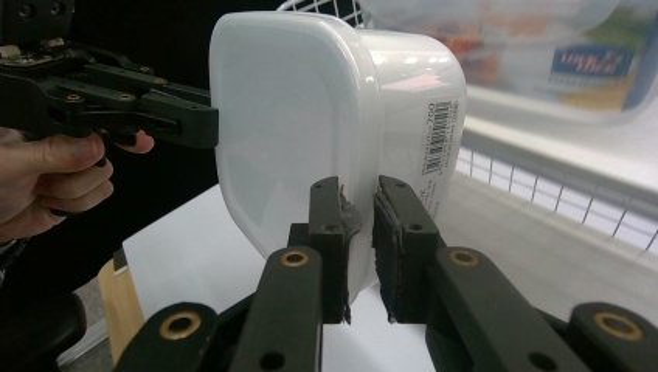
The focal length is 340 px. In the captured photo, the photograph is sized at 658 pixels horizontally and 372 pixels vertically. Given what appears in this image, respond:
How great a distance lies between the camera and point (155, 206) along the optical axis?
125.5 centimetres

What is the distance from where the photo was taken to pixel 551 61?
0.165 metres

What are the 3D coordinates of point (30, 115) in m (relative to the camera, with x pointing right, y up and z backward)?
(-0.152, 0.036, -0.170)

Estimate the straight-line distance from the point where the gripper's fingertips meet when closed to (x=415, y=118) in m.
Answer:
0.048

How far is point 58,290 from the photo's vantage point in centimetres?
115.4

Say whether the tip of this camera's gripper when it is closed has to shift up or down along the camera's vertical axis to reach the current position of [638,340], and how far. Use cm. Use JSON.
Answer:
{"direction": "down", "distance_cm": 1.7}

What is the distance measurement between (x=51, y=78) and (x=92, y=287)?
1533mm

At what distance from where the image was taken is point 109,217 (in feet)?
3.819

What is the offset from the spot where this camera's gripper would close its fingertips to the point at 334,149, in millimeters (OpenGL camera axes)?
(-7, 20, -12)

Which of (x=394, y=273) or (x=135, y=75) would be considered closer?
(x=394, y=273)

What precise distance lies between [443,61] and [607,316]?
0.122m

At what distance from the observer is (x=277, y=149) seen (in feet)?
0.562

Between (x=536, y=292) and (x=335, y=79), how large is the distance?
28.9cm

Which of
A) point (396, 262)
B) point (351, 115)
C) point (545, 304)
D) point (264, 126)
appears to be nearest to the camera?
point (396, 262)

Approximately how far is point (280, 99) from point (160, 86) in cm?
9.7

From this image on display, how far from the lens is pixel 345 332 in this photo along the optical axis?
1.072 feet

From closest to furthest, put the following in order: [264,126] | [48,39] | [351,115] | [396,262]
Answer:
[396,262]
[351,115]
[264,126]
[48,39]

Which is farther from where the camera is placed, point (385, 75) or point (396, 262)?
point (385, 75)

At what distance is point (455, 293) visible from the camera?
0.202ft

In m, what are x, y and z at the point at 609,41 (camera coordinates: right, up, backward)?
(0.120, 0.062, -0.144)

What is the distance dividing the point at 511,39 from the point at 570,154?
66 millimetres

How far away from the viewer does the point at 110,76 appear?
0.203 meters

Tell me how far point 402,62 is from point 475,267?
0.092 metres

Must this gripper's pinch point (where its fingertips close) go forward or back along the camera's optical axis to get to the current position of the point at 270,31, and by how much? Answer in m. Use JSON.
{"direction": "forward", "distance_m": 0.029}

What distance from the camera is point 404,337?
0.309 m

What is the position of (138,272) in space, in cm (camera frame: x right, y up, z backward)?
(-26.1, -11.9, -46.2)
